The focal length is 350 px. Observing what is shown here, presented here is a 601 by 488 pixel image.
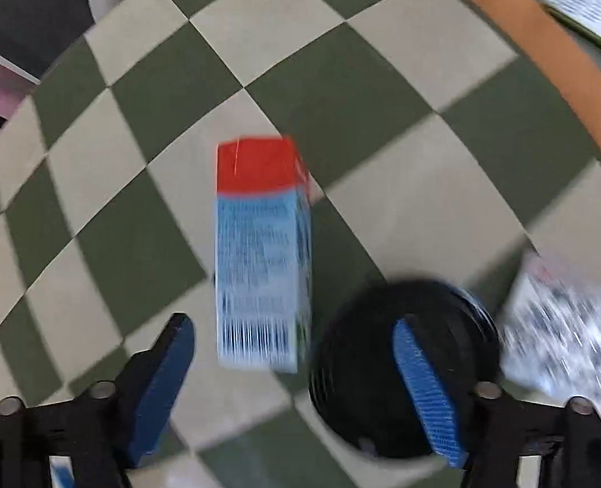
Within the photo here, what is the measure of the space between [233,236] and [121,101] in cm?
15.5

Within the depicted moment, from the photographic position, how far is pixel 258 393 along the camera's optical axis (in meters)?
0.173

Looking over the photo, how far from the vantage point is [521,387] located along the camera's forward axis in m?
0.150

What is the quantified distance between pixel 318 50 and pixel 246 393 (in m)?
0.198

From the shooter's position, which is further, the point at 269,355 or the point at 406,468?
the point at 406,468

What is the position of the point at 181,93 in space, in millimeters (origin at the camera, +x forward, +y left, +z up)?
(197, 75, 94)

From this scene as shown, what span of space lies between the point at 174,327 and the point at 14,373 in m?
0.249

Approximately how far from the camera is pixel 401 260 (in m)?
0.167

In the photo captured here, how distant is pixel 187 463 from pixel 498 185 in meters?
0.238

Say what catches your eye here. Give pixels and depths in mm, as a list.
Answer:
- crumpled wrapper (575,337): 146 mm
- round lid (365,354): 159 mm
- checked tablecloth (354,82): 179 mm
- black lid (388,388): 157 mm
- blue carton (263,252): 131 mm

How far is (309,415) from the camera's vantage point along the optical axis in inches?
6.61

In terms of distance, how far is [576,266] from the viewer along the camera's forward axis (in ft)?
0.491

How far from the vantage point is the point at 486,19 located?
0.550 ft

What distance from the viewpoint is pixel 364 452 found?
152 mm

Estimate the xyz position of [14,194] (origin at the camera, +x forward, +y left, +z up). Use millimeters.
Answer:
(222, 242, 39)

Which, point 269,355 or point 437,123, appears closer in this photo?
point 269,355

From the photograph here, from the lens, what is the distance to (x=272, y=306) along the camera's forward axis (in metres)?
0.129

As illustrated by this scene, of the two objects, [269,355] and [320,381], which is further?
[320,381]
